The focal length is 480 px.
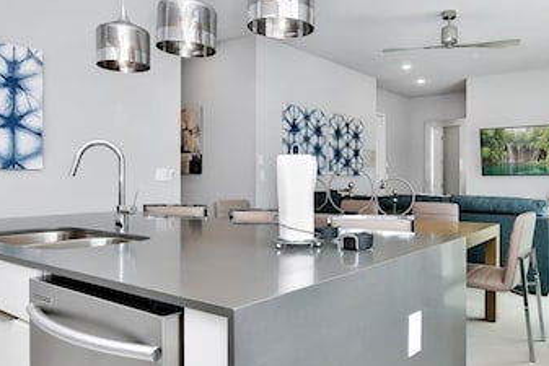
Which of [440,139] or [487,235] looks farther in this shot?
[440,139]

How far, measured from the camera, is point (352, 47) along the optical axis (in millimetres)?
6347

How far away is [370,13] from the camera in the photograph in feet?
16.5

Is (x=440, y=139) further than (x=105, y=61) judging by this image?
Yes

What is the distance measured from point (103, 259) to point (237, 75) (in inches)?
198

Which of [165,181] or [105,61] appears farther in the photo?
[165,181]

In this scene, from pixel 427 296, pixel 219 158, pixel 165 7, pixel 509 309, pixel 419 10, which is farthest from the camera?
pixel 219 158

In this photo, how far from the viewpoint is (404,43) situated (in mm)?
6053

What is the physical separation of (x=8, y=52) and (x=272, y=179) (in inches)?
120

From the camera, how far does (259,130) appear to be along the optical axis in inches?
231

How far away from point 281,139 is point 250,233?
4.36m

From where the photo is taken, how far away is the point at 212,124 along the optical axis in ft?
20.6

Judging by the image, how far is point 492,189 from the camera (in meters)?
7.68

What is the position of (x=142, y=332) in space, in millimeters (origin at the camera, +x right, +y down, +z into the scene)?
(-236, 275, 918)

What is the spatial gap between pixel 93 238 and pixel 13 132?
7.43 ft

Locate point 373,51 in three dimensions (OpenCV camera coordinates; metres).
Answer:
(1.37, -1.79, 6.45)

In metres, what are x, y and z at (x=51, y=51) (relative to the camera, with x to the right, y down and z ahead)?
(-1.74, -1.05, 4.09)

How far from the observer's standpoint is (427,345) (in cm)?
135

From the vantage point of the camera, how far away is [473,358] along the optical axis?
2.62 m

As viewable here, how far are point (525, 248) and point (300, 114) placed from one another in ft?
13.7

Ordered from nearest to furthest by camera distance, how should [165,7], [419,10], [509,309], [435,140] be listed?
[165,7] < [509,309] < [419,10] < [435,140]

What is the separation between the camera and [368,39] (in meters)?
5.94

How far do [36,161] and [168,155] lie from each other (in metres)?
1.26
